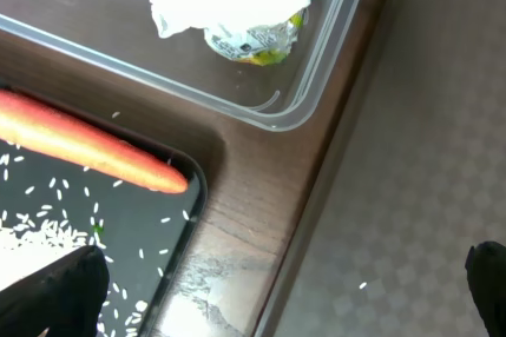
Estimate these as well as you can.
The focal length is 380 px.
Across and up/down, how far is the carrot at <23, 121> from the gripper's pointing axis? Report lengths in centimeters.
left by 16.1 / down by 2.5
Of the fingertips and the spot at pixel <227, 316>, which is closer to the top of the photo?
The fingertips.
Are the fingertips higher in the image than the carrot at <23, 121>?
No.
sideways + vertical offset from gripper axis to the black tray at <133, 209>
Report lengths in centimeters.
left by 10.4 / down by 8.9
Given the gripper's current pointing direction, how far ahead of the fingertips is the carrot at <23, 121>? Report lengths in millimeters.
137
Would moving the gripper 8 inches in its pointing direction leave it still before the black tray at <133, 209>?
No.
